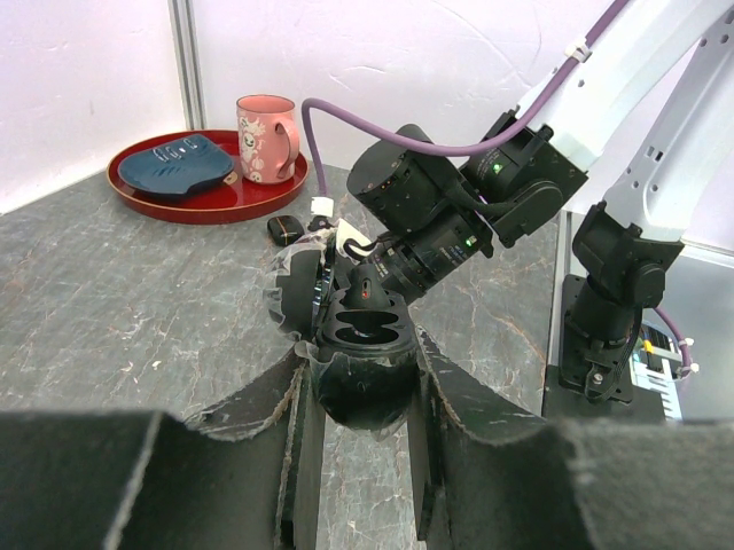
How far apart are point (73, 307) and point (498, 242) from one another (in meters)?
0.539

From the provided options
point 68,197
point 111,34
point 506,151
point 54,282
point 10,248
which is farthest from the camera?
point 111,34

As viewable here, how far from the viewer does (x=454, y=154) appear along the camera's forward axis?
1.040 ft

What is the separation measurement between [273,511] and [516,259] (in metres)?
0.609

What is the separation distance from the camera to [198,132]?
81.1 cm

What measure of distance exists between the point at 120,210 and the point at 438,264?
1.616 ft

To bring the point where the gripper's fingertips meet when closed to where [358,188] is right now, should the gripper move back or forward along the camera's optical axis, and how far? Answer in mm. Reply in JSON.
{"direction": "forward", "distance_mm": 183}

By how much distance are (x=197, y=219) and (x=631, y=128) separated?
0.643 meters

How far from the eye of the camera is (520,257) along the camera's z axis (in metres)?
0.634

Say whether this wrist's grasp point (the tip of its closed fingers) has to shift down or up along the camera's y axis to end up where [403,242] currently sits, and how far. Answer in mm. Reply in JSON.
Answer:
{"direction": "up", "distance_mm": 46}

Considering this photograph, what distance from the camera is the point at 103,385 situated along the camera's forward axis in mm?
396

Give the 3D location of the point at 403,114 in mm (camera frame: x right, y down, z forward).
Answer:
(50, -277, 765)

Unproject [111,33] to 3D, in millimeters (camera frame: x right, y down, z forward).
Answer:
(-412, -383, 700)

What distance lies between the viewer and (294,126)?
65.6 centimetres

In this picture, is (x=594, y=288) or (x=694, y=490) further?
(x=594, y=288)

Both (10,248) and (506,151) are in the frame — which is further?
(10,248)

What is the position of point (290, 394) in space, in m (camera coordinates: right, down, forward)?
(-0.017, 0.024, 0.090)

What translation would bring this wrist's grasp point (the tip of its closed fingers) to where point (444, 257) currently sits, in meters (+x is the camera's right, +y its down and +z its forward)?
(0.058, -0.034, 0.209)

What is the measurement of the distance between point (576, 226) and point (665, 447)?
761 mm

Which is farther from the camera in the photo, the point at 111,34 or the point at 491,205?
the point at 111,34

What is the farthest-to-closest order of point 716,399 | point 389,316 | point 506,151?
point 716,399, point 506,151, point 389,316

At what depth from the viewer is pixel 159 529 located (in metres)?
0.030

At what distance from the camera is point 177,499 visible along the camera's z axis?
0.032 meters

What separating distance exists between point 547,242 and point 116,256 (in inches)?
23.27

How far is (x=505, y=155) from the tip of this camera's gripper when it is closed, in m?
0.239

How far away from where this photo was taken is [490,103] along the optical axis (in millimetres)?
708

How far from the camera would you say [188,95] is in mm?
876
